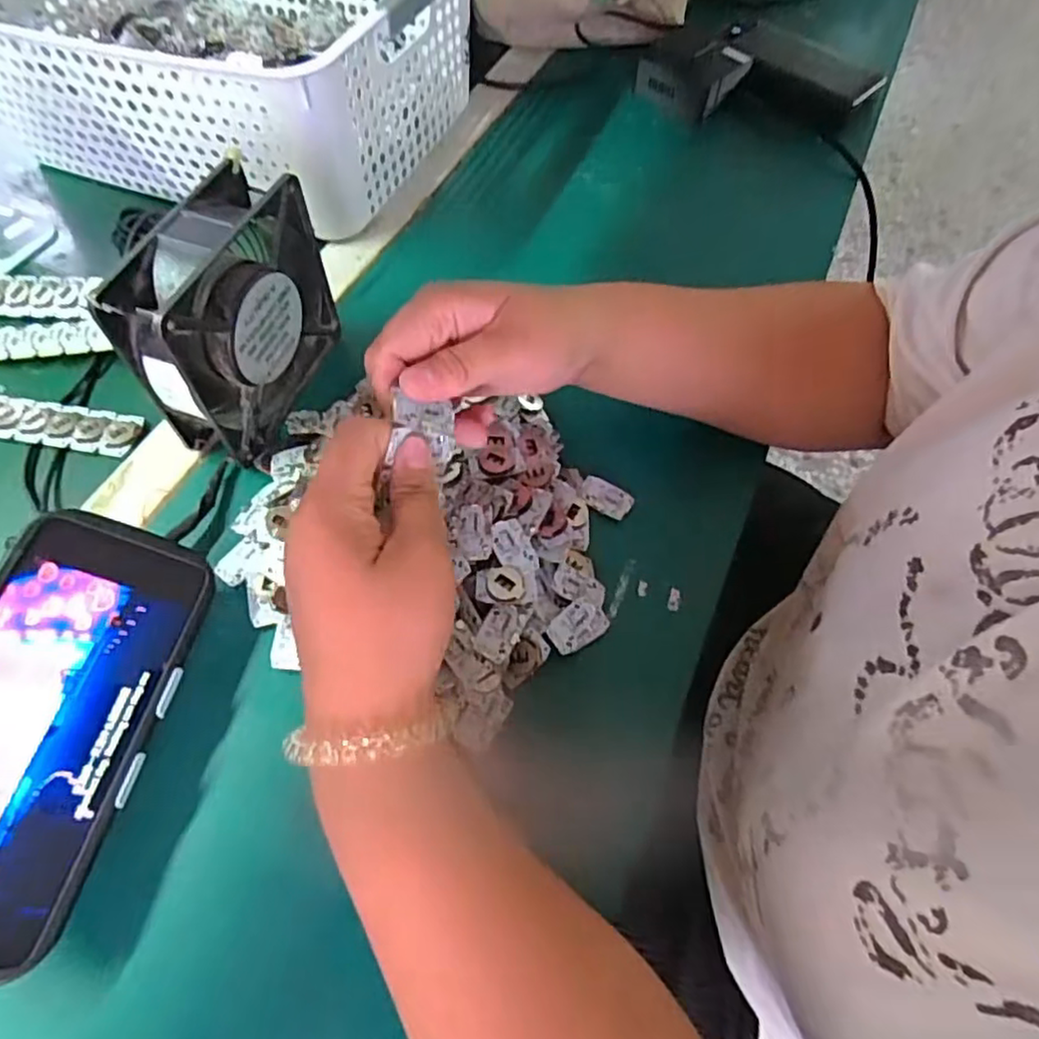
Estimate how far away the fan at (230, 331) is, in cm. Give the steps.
Endpoints: (298, 179), (121, 358)
Real size ≈ 13.9 cm
Apparent size = √((298 − 121)² + (358 − 179)²) = 252 px
Focal length ≈ 660 px
Distance = focal length × real size / apparent size = 660 × 13.9 / 252 = 36.4 cm
